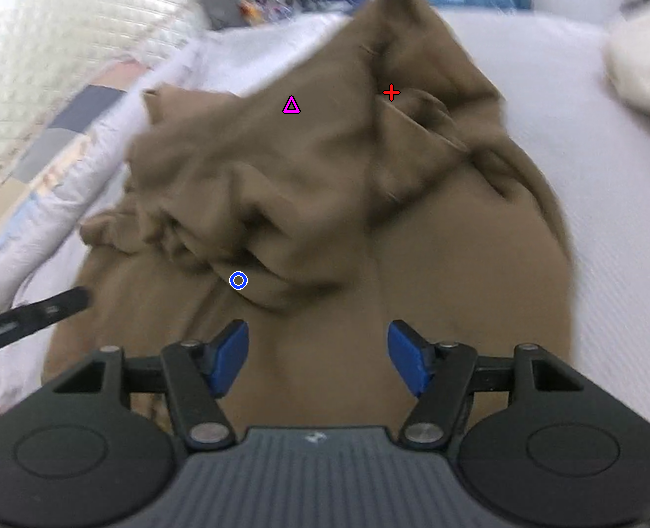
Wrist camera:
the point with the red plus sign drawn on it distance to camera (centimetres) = 33.7
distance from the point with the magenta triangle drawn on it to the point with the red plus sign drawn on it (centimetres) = 10.2
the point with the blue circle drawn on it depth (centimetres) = 30.6
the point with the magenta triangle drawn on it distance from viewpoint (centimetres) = 32.4
